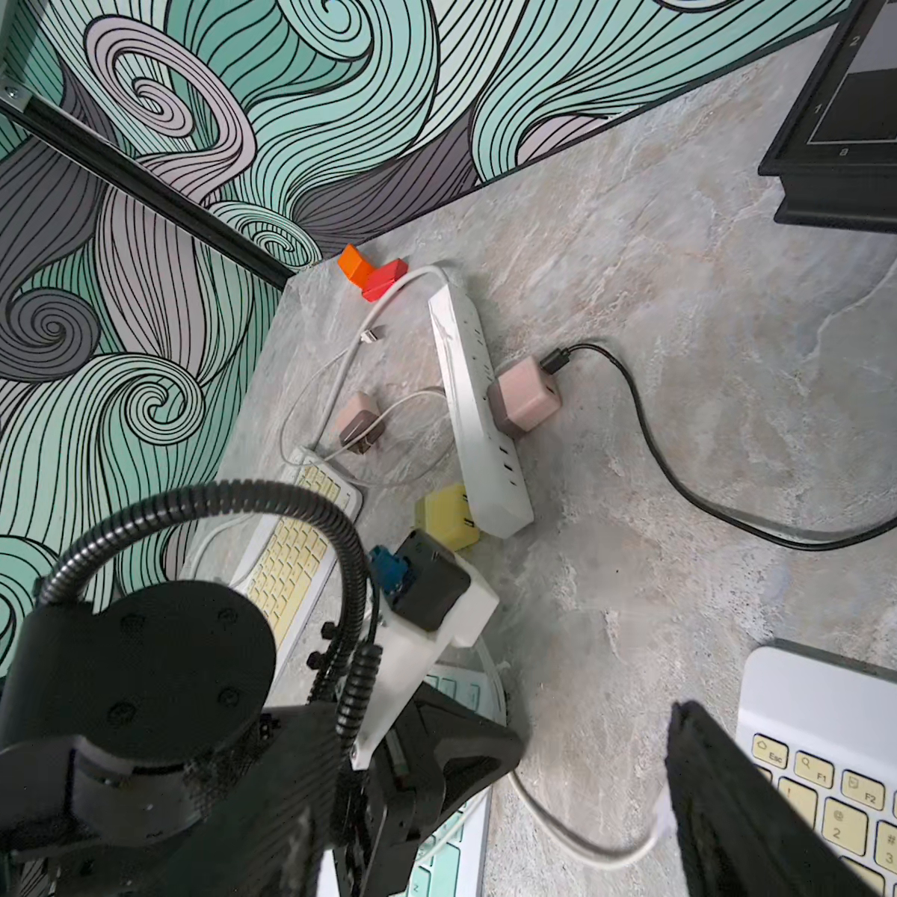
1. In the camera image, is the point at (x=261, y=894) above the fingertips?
no
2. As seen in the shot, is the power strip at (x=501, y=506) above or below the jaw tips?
above
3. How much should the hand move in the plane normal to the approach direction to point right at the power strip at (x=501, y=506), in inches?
right: 0.2 inches and down: 3.7 inches
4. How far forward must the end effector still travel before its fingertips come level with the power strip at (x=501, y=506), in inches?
about 8.6 inches
